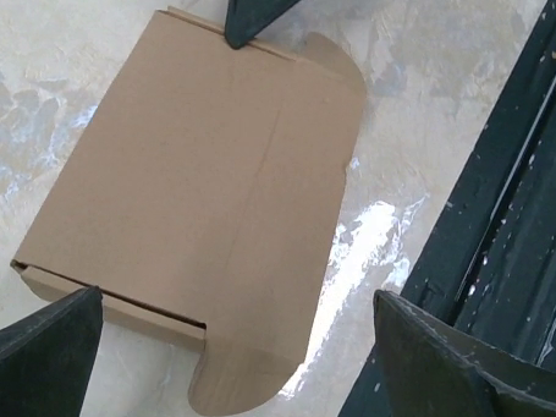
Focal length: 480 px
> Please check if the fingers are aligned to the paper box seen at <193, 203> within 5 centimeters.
No.
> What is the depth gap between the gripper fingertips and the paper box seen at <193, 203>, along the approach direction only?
0.097 meters.
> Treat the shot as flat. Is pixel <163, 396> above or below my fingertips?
Below.
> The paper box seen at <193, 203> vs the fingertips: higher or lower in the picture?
Higher.
